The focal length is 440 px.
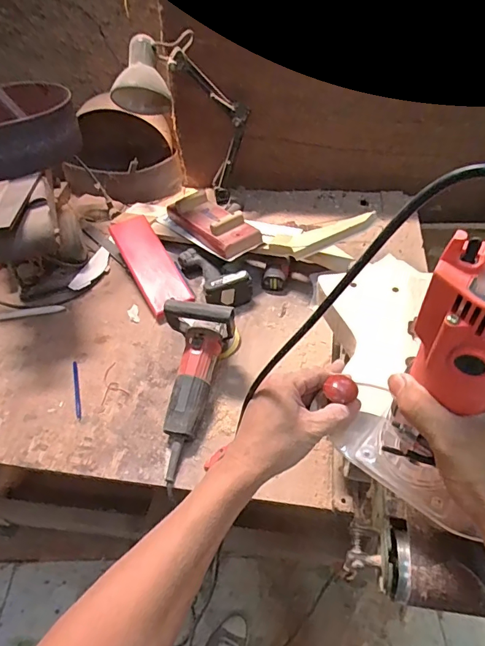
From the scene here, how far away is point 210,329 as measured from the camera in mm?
806

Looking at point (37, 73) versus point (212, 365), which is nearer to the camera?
point (212, 365)

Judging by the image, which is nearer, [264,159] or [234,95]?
[234,95]

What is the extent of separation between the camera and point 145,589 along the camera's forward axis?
31.9 centimetres

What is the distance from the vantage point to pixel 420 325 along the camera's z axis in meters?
0.280

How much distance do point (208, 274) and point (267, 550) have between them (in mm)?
835

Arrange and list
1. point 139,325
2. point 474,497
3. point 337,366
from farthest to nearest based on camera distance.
point 139,325
point 337,366
point 474,497

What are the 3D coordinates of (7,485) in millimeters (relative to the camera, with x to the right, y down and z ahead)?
(-764, 529, 1414)

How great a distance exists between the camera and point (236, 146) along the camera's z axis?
1085 mm

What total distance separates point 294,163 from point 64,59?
653 mm

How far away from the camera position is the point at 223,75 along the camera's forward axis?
971 mm

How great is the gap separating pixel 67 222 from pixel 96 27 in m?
0.517

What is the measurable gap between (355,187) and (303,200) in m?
0.149

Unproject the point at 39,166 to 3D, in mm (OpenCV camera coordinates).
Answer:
(-417, -322, 895)

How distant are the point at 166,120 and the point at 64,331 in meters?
0.618

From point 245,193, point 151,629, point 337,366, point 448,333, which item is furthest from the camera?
point 245,193

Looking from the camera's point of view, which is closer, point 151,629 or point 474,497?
point 474,497

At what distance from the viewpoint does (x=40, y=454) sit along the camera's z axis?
0.767m

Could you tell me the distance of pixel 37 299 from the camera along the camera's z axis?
1.002 metres

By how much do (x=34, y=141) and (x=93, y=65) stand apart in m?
0.464

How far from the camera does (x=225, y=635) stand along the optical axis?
1.105m

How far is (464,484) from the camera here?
0.283 m

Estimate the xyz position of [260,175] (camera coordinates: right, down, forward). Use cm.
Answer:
(4.9, -39.6, 116.9)
